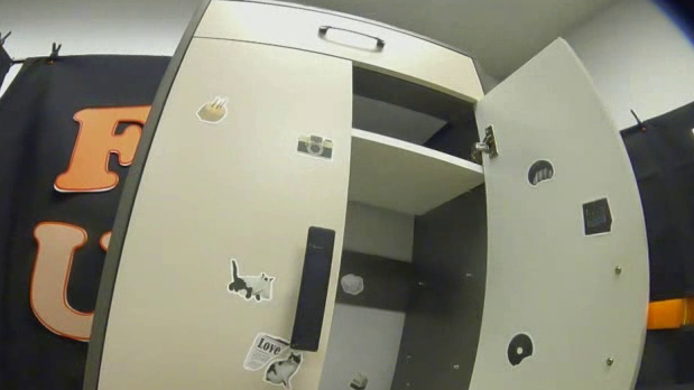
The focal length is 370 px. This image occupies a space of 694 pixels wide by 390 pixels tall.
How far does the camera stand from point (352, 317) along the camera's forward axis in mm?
694

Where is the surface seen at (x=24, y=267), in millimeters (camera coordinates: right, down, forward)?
(-817, 174, 626)

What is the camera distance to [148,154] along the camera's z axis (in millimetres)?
395

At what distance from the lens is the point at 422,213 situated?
0.785 meters

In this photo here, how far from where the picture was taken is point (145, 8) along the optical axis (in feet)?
3.796

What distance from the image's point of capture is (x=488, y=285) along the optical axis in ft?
1.662

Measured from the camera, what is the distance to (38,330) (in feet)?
1.955

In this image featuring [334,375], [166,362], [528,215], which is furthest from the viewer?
[334,375]

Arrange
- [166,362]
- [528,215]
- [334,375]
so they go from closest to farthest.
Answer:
[166,362]
[528,215]
[334,375]

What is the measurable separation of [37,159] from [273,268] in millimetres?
844

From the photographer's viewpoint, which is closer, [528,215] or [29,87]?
[528,215]

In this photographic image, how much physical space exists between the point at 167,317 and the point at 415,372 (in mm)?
506

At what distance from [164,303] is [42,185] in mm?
726

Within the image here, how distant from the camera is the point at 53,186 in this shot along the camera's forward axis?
71.7cm

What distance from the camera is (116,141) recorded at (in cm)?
81.3

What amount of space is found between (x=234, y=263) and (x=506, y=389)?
0.400m

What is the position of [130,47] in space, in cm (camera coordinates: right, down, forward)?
(-73.7, -69.4, 109.1)

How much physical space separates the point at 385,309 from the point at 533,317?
0.383 m

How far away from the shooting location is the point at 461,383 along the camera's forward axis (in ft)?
1.583

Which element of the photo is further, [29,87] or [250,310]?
[29,87]

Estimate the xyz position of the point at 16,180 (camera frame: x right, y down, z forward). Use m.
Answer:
(-0.869, -0.103, 0.672)

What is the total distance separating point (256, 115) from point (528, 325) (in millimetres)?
469

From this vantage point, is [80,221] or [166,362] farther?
[80,221]
